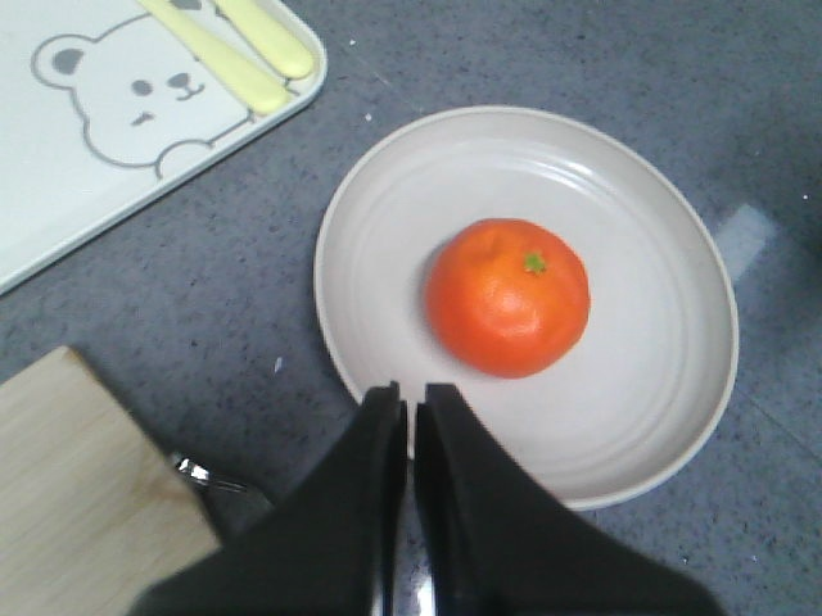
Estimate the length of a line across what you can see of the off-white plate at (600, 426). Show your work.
True size ≈ 19.9 cm
Edge pixels: (335, 194), (729, 392)
Apparent size = √((729 - 335)² + (392 - 194)²) = 441 px
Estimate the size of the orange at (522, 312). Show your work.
True size ≈ 6.6 cm
Edge pixels: (450, 241), (563, 353)
Apparent size = √((563 - 450)² + (353 - 241)²) = 159 px
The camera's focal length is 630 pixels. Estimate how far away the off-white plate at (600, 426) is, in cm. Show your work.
Distance from the camera = focal length × true size / apparent size = 630 × 19.9 / 441 = 28.4 cm
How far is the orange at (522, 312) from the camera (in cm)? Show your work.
Distance from the camera = focal length × true size / apparent size = 630 × 6.6 / 159 = 26.2 cm
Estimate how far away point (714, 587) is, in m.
0.275
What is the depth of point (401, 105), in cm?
35.3
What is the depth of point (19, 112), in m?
0.305
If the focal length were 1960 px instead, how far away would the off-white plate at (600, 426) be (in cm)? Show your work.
Distance from the camera = focal length × true size / apparent size = 1960 × 19.9 / 441 = 88.4 cm
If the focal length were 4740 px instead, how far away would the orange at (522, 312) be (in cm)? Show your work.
Distance from the camera = focal length × true size / apparent size = 4740 × 6.6 / 159 = 196.8 cm
